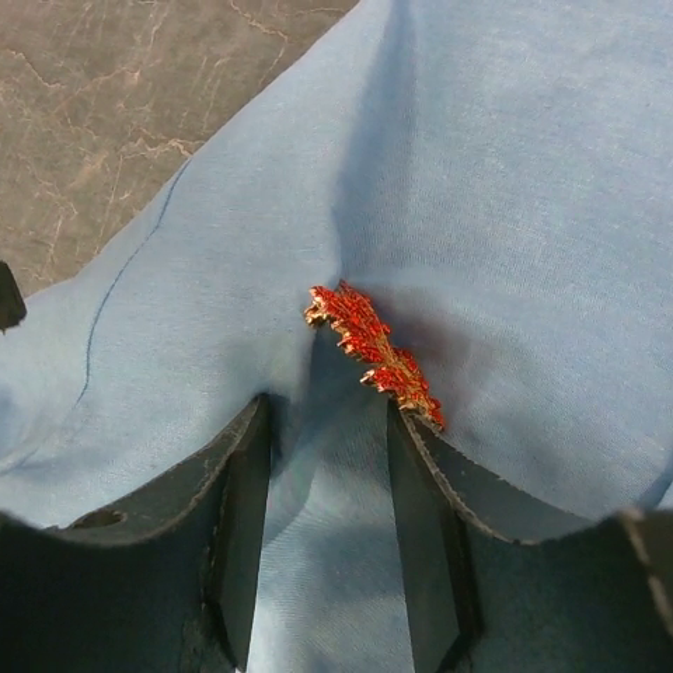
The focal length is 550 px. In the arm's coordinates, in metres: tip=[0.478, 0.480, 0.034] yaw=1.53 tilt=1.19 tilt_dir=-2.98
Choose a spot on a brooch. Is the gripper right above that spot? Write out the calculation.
Brooch: at (373, 351)
Spot straight below the gripper: (334, 415)
Error right in the image ≈ 0.017 m
Error up in the image ≈ 0.013 m
Image right, in the arm's axes = (cos(yaw), sin(yaw)) = (cos(1.53), sin(1.53)) = (0.041, 0.999)
Image up, in the arm's axes = (-sin(yaw), cos(yaw)) = (-0.999, 0.041)
Move = error right * image right + error up * image up = 0.017 * (0.041, 0.999) + 0.013 * (-0.999, 0.041) = (-0.012, 0.018) m
New position = tip + move = (0.478, 0.480) + (-0.012, 0.018) = (0.466, 0.498) m
Length of the move = sqrt((-0.012)^2 + 0.018^2) = 0.022 m
Lined up (within 0.02 m)? 0.022 >= 0.02, so no
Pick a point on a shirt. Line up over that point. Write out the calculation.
Shirt: at (564, 182)
Spot straight below the gripper: (334, 415)
Error right in the image ≈ 0.065 m
Error up in the image ≈ 0.053 m
Image right, in the arm's axes = (cos(yaw), sin(yaw)) = (cos(1.53), sin(1.53)) = (0.041, 0.999)
Image up, in the arm's axes = (-sin(yaw), cos(yaw)) = (-0.999, 0.041)
Move = error right * image right + error up * image up = 0.065 * (0.041, 0.999) + 0.053 * (-0.999, 0.041) = (-0.050, 0.067) m
New position = tip + move = (0.478, 0.480) + (-0.050, 0.067) = (0.428, 0.547) m
Length of the move = sqrt((-0.050)^2 + 0.067^2) = 0.084 m
Lined up before the move (within 0.02 m)? 0.084 >= 0.02, so no
